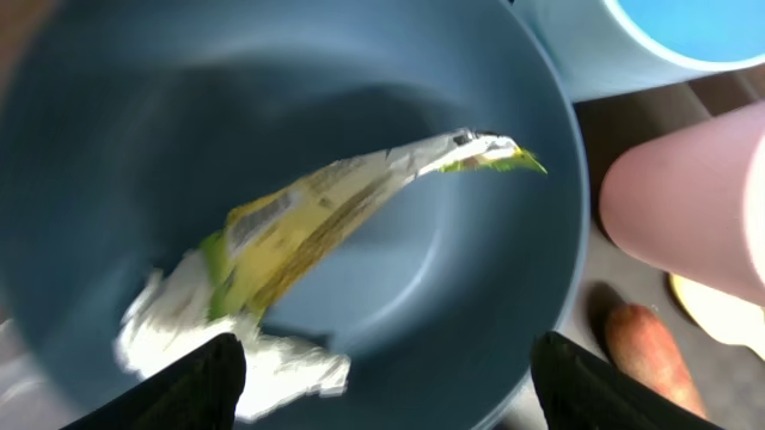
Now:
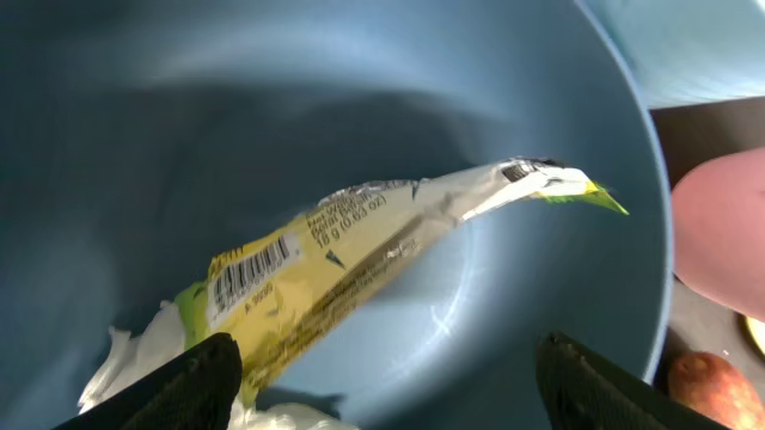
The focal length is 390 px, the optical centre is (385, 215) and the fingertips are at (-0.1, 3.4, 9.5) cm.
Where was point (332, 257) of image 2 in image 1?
[323, 203]
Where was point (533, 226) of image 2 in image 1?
[488, 192]
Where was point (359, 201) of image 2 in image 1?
[346, 164]
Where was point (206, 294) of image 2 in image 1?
[225, 234]
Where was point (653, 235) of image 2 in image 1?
[571, 195]
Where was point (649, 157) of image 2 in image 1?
[568, 130]
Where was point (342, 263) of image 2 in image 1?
[330, 206]
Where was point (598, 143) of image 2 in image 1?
[532, 122]
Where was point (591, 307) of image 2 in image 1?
[529, 257]
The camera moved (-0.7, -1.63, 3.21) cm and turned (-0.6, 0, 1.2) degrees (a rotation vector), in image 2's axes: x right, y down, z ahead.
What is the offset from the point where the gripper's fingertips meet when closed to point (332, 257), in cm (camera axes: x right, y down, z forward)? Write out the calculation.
Match in image 1: (323, 203)
Lens distortion: small
Without the rotation = (323, 203) rotated by (0.6, 0, -1.2) degrees = (323, 200)
Shift in y = 200 - 257 = -57 px
Pixels from centre = 200 - 215 = -15 px
Depth = (focal length × move down - pixels from centre × move ahead) / shift = (390 × (-1.63) - (-15) × 3.21) / (-57) = (-635.7 - (-48.15)) / (-57) = -587.55 / (-57) = 10.3 cm
Right of the camera = (x - centre x) × depth / focal length = (332 - 385) × 10.3 / 390 = -1.4 cm
Down from the camera = (y - centre y) × depth / focal length = (257 - 215) × 10.3 / 390 = 1.1 cm
From the fingertips = (right, down, depth) - fingertips = (-1.4, 1.1, 10.3) - (-0.1, 3.4, 9.5) = (-1.3, -2.3, 0.8) cm
If I closed now, would that point be between the fingertips? no
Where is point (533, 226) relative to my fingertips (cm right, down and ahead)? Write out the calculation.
Match in image 1: (488, 192)
Lens distortion: small
Without the rotation = (488, 192) rotated by (0.6, 0, -1.2) degrees = (488, 186)
Shift in x = 488 - 533 = -45 px
Pixels from centre = 488 - 385 = 103 px
Depth = (focal length × move right - pixels from centre × move ahead) / shift = (390 × (-0.7) - 103 × 3.21) / (-45) = (-273 - 330.63) / (-45) = -603.63 / (-45) = 13.4 cm
Right of the camera = (x - centre x) × depth / focal length = (533 - 385) × 13.4 / 390 = 5.1 cm
Down from the camera = (y - centre y) × depth / focal length = (226 - 215) × 13.4 / 390 = 0.4 cm
From the fingertips = (right, down, depth) - fingertips = (5.1, 0.4, 13.4) - (-0.1, 3.4, 9.5) = (5.2, -3.0, 3.9) cm
If I closed now, would that point be between the fingertips? no
